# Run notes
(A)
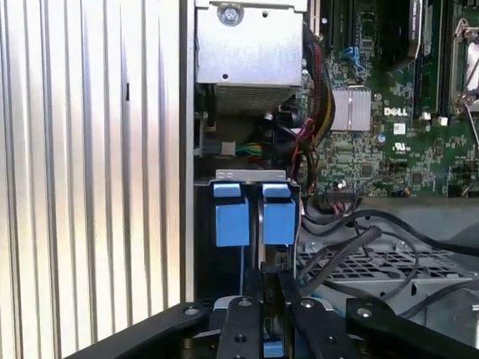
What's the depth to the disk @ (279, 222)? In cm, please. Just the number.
20.7
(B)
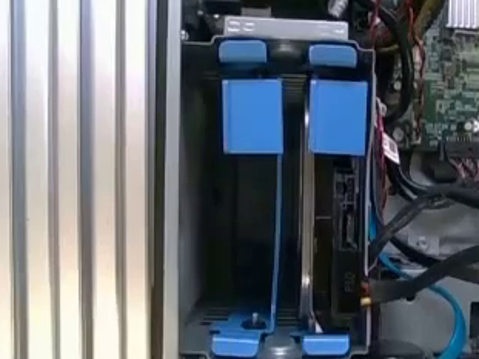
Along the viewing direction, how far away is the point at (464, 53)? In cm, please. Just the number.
34.8
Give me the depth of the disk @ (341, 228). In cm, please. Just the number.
21.9
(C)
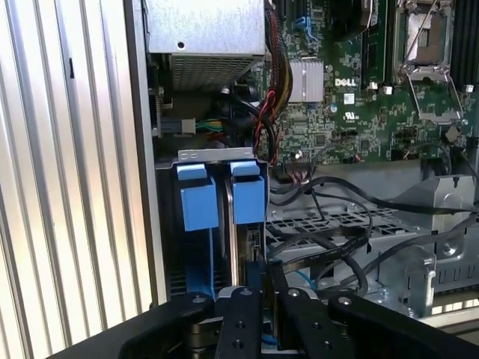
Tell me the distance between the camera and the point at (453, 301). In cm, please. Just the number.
30.4
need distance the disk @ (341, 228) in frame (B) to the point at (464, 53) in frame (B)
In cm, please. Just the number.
18.4
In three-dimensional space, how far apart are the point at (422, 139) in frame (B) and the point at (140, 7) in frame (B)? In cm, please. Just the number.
18.7
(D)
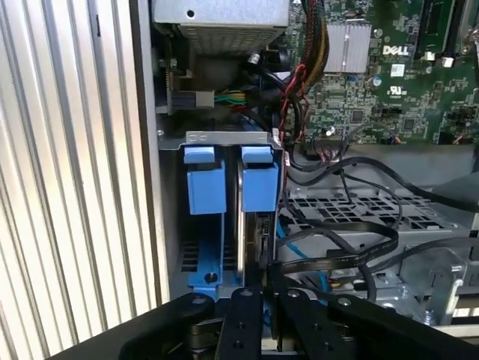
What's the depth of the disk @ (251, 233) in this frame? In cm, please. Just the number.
18.5
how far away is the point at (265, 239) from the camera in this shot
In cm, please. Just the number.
18.8
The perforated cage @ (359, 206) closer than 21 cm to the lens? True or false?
false
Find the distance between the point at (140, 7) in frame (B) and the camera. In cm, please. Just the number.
38.7
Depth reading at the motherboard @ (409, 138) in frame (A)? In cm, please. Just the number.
35.2
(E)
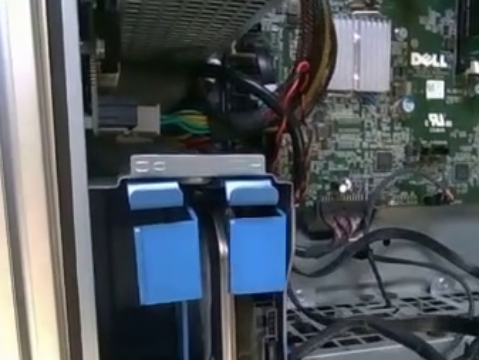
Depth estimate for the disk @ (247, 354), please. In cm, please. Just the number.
19.5
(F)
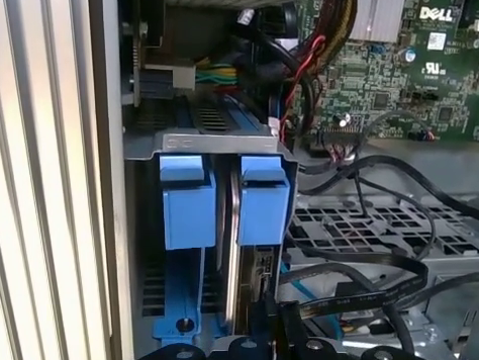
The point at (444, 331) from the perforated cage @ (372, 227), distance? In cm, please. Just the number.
8.5
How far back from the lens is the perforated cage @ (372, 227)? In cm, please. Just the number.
30.1
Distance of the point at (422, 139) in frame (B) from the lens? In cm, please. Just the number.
34.8
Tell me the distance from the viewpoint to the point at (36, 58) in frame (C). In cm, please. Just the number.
28.0
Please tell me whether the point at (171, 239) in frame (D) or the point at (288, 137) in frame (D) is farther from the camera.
point at (288, 137) in frame (D)
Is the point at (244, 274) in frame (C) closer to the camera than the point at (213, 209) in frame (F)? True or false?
false
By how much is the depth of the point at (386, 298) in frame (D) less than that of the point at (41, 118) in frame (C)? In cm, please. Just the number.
4.5
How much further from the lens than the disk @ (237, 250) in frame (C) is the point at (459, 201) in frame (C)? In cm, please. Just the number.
9.7
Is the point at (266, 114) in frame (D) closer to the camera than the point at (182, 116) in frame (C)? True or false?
true
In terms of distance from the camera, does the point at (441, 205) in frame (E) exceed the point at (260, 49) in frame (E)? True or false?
true
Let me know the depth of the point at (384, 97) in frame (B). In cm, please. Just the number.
30.9
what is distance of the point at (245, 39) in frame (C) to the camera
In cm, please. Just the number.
15.7
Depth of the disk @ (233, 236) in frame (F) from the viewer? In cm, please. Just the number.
17.1
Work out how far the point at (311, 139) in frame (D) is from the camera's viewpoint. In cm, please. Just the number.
30.2
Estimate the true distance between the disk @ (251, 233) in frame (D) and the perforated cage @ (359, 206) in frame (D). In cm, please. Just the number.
16.6
